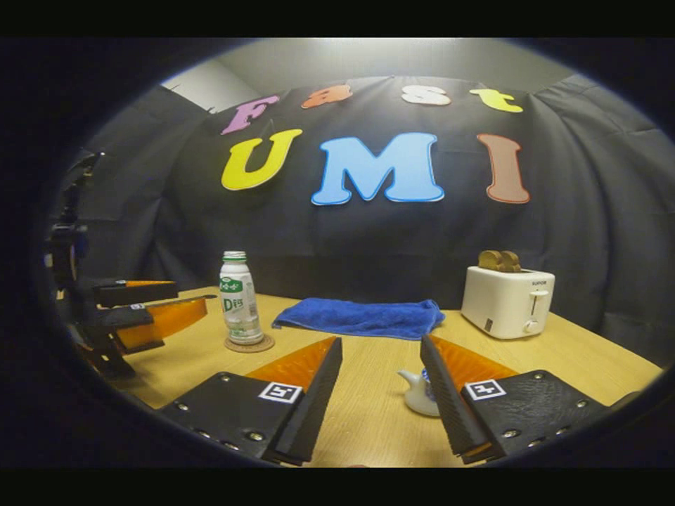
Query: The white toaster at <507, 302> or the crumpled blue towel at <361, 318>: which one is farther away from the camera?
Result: The crumpled blue towel
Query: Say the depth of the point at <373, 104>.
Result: Approx. 66.6 cm
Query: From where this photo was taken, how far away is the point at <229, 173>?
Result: Approx. 75.8 cm
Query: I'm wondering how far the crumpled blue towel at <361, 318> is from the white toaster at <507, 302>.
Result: Approx. 29.3 cm
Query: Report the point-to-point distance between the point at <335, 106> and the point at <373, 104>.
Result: Approx. 14.9 cm
